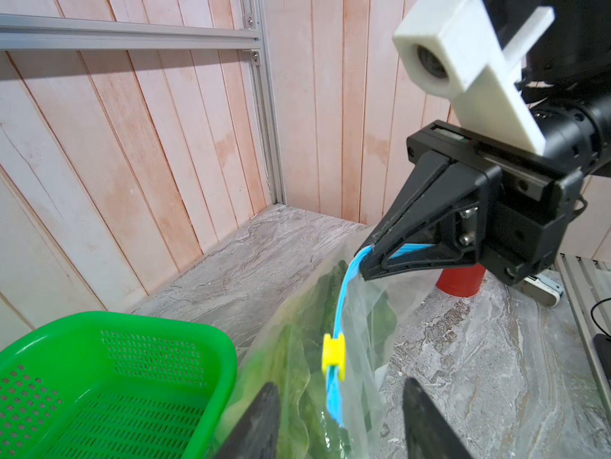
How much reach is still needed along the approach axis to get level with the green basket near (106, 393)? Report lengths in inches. 6in
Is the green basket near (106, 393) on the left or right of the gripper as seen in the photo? Left
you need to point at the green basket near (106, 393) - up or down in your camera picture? Down
